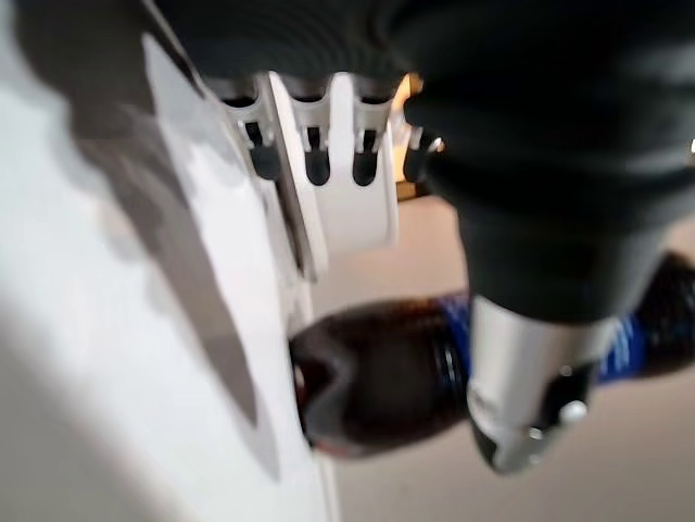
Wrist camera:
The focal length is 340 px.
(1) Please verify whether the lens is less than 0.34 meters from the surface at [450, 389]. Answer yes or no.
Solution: yes
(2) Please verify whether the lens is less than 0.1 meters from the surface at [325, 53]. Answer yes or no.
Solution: yes
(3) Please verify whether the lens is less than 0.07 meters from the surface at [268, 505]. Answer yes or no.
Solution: no
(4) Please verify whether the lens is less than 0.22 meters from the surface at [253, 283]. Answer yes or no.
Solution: yes
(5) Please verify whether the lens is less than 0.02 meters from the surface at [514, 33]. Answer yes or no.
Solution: no
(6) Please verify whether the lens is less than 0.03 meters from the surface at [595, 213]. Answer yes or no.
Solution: no
